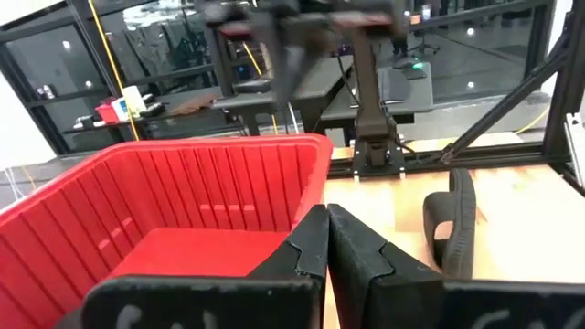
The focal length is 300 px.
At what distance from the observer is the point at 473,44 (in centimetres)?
341.7

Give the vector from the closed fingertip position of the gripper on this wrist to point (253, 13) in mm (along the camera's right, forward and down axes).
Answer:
(-48, 158, -160)

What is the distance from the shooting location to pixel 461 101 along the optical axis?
3.586m

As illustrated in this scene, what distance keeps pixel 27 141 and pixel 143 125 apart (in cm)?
322.7

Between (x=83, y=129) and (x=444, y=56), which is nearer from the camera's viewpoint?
(x=83, y=129)

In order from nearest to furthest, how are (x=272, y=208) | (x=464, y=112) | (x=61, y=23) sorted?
(x=272, y=208) < (x=464, y=112) < (x=61, y=23)

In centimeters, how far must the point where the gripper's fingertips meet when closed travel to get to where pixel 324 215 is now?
1.7

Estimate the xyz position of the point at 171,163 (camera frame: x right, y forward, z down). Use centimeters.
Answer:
(-24.0, 57.2, -0.9)

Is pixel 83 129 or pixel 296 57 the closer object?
pixel 296 57

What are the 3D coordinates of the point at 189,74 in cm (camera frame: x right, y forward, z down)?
(-140.3, 392.4, -124.3)

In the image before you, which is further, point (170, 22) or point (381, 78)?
point (170, 22)

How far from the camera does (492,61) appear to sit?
3.451 metres

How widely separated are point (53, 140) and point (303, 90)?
16.585ft

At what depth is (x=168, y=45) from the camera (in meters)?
3.840

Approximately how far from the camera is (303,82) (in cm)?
28.6

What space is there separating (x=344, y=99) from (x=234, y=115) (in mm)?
438

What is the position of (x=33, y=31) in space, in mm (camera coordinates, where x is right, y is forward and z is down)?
(-3492, 3912, -1819)

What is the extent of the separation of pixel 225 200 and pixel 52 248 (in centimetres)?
27.9

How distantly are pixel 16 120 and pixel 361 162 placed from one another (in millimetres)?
5366

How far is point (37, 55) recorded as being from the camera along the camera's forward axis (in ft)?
13.335

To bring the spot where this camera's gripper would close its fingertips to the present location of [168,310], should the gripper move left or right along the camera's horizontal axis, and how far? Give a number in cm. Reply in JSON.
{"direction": "left", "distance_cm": 2.5}

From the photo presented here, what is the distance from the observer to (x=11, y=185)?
353.0cm

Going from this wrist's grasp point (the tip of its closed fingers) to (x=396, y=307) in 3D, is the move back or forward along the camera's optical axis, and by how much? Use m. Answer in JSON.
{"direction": "back", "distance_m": 0.063}

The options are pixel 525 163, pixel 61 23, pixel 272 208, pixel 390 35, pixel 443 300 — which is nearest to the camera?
pixel 443 300

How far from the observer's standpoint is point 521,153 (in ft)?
2.220

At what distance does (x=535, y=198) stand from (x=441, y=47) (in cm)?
352.4

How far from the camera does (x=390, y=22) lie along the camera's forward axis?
0.812 feet
